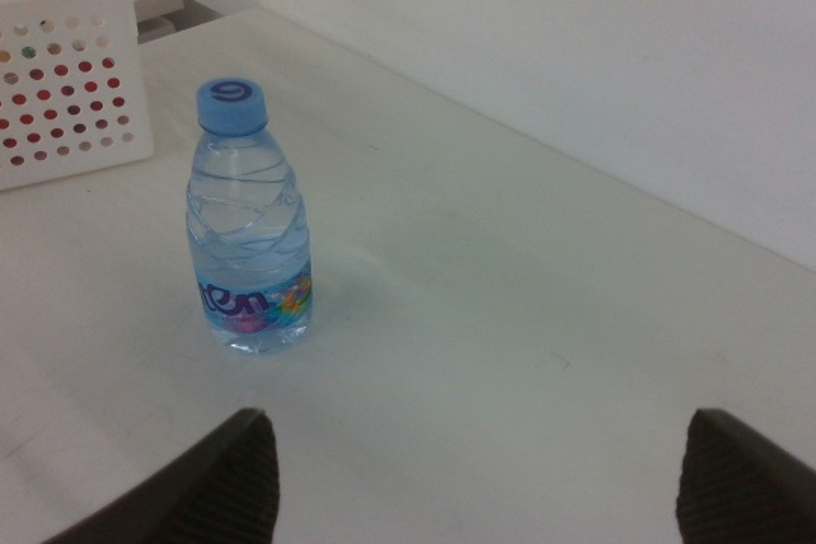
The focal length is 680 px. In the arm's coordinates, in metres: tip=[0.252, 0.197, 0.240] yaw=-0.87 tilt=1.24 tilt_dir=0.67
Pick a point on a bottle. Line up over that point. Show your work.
Bottle: at (253, 227)
Going straight down, the gripper lands: below the picture
Error right in the picture ≈ -0.099 m
Error up in the picture ≈ 0.219 m
Picture right, in the arm's axes = (cos(yaw), sin(yaw)) = (cos(-0.87), sin(-0.87)) = (0.645, -0.764)
Picture up, in the arm's axes = (-sin(yaw), cos(yaw)) = (0.764, 0.645)
Move = error right * picture right + error up * picture up = -0.099 * (0.645, -0.764) + 0.219 * (0.764, 0.645) = (0.103, 0.217) m
Target = tip + move = (0.252, 0.197) + (0.103, 0.217) = (0.355, 0.414) m
Length of the move = sqrt(0.103^2 + 0.217^2) = 0.240 m
Already lined up (within 0.02 m)? 0.240 >= 0.02, so no
